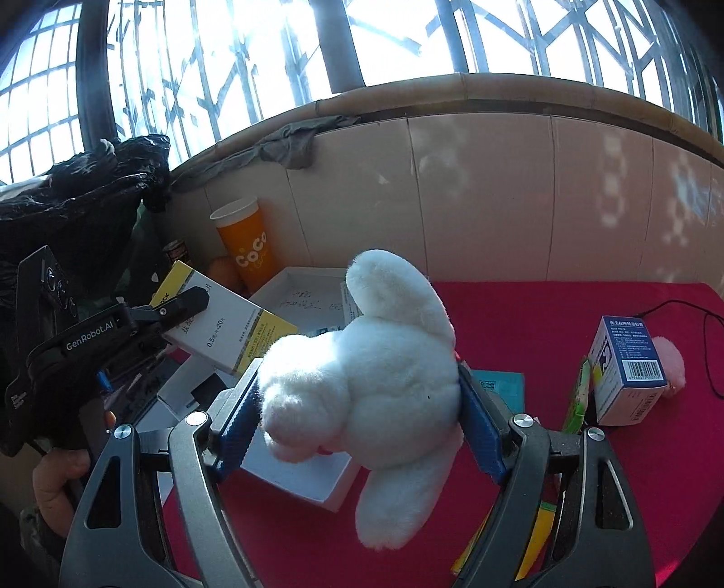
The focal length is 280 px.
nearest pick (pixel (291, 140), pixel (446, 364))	Pixel (446, 364).
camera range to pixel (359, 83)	38.6 centimeters.
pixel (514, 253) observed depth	36.5 centimeters.
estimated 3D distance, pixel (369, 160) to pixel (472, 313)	25.3 centimeters.
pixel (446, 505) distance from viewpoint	16.5 centimeters.
